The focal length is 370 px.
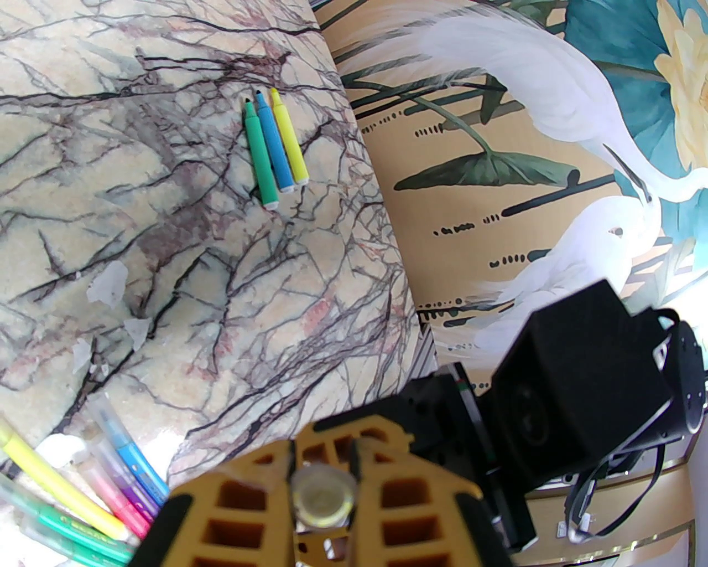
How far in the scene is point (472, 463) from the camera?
0.12m

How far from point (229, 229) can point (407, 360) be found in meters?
0.42

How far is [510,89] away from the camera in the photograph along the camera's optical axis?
1.704 ft

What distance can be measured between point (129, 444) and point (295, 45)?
534mm

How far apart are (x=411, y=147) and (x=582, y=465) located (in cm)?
65.5

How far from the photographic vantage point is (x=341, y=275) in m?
0.47

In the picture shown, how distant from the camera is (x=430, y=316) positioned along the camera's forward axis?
2.459 feet

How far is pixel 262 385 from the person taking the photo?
0.32 m

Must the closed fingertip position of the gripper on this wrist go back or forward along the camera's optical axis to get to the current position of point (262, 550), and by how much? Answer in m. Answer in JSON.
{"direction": "back", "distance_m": 0.046}

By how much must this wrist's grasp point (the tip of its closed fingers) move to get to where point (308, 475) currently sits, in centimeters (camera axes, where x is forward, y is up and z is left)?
(-2.3, 0.3, -0.3)

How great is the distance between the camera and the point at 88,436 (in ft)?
0.57

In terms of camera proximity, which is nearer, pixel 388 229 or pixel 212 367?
pixel 212 367

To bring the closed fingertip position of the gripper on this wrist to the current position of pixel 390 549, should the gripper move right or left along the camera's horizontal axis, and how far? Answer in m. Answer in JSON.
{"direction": "right", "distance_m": 0.016}

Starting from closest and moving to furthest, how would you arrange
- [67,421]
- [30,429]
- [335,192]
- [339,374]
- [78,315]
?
1. [30,429]
2. [67,421]
3. [78,315]
4. [339,374]
5. [335,192]

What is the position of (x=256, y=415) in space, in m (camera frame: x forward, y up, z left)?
(0.301, -0.124, 0.056)

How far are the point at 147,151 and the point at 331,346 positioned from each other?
0.938ft

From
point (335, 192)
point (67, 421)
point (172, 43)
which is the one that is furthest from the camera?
point (335, 192)

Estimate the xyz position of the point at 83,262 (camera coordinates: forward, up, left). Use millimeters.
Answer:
(196, 6, 150)

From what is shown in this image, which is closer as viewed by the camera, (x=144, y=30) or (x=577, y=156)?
(x=144, y=30)

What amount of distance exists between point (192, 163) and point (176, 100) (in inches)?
2.43

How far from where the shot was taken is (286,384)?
34.2 centimetres

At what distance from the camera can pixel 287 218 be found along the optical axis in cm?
39.0

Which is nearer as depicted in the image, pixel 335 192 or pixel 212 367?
pixel 212 367

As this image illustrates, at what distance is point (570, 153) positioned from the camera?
511 mm

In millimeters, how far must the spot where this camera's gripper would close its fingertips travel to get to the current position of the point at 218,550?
48

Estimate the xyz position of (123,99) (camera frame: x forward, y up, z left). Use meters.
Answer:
(0.230, 0.133, 0.153)

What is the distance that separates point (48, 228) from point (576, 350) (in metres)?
0.25
